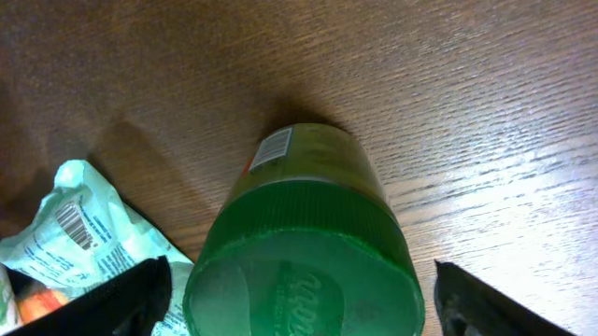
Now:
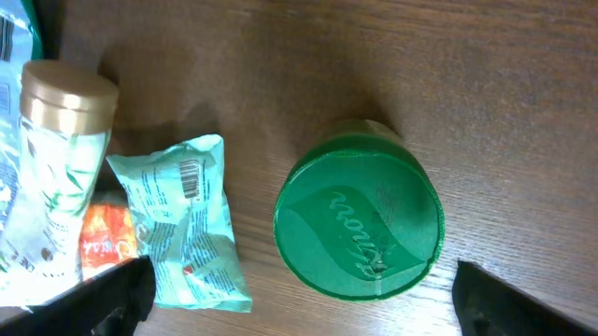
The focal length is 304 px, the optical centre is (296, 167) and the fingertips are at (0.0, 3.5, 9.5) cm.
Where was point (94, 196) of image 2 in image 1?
[21, 290]
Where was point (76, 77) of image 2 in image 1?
out of view
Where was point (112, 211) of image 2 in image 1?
[43, 297]
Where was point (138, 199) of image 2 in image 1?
[42, 276]
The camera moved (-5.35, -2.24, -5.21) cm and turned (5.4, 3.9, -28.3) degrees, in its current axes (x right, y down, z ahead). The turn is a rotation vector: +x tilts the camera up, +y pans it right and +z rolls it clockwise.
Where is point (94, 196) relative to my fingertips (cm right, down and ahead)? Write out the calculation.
Same point in image 1: (21, 290)
Lens distortion: small
Corrected for the turn = (21, 290) rotated by (-5.4, -3.9, 28.3) degrees = (-62, 166)
Disparity in x = -62 - 94 = -156 px
Pixels from centre = -62 - 296 = -358 px
Depth = (focal length × move right - pixels from centre × move ahead) / disparity = (304 × (-5.35) - (-358) × (-5.21)) / (-156) = (-1626.4 - 1865.18) / (-156) = -3491.58 / (-156) = 22.4 cm
Right of the camera = (x - centre x) × depth / focal length = (94 - 296) × 22.4 / 304 = -14.9 cm
Down from the camera = (y - centre y) × depth / focal length = (196 - 167) × 22.4 / 304 = 2.1 cm
Offset = (right, down, depth) - fingertips = (-14.9, 2.1, 22.4) - (0.0, 3.5, 9.5) = (-14.9, -1.4, 12.9) cm
Is that point where the fingertips would close? no
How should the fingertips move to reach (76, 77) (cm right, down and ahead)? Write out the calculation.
Same point in image 1: out of view, so can't triangulate
Estimated depth ≈ 18.4 cm
Right of the camera ≈ -13.5 cm
Down from the camera ≈ -5.5 cm
Offset = (right, down, depth) - fingertips = (-13.5, -5.5, 18.4) - (0.0, 3.5, 9.5) = (-13.5, -9.0, 8.9) cm
Is that point where the fingertips would close? no
